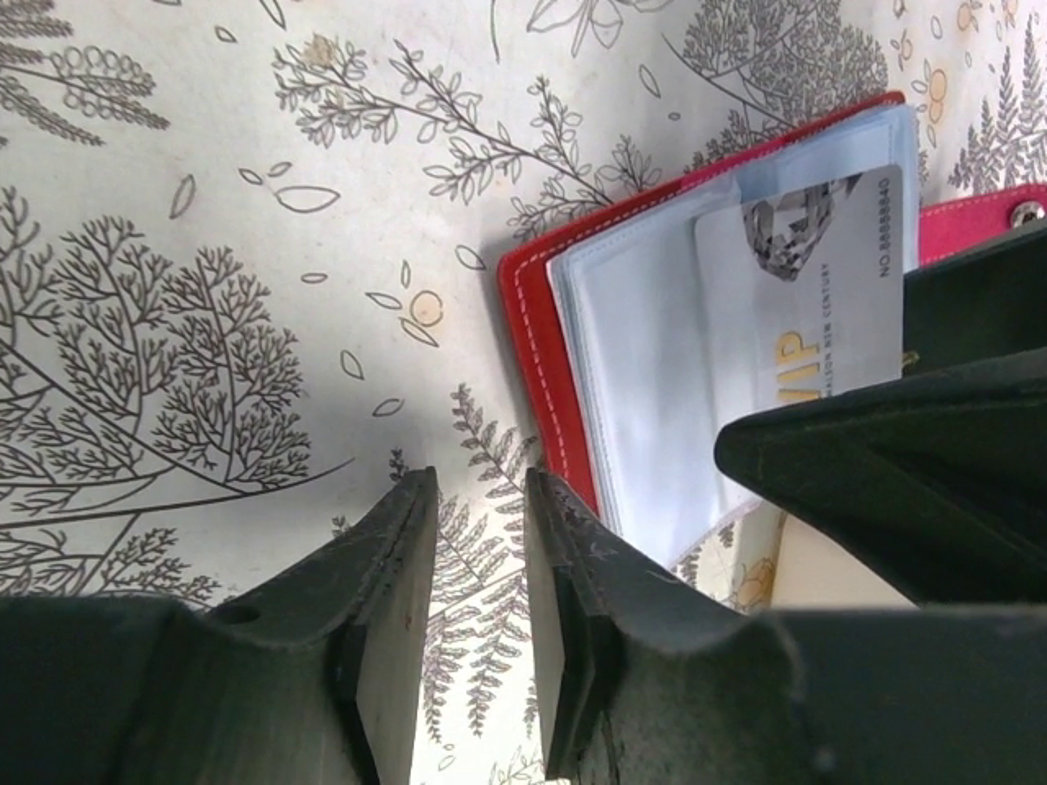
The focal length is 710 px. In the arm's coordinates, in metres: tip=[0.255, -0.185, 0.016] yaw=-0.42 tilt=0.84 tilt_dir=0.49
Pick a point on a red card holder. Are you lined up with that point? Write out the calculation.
Red card holder: at (525, 290)
Spot straight below the gripper: (458, 475)
Error right in the image: about 0.012 m
Error up in the image: about 0.042 m
Image right, in the arm's axes = (cos(yaw), sin(yaw)) = (cos(-0.42), sin(-0.42)) = (0.913, -0.408)
Image up, in the arm's axes = (-sin(yaw), cos(yaw)) = (0.408, 0.913)
Move = error right * image right + error up * image up = 0.012 * (0.913, -0.408) + 0.042 * (0.408, 0.913) = (0.028, 0.033) m
Goal = tip + move = (0.255, -0.185) + (0.028, 0.033) = (0.283, -0.152) m
Distance to move = sqrt(0.028^2 + 0.033^2) = 0.043 m
Lined up (within 0.02 m)? 0.043 >= 0.02, so no
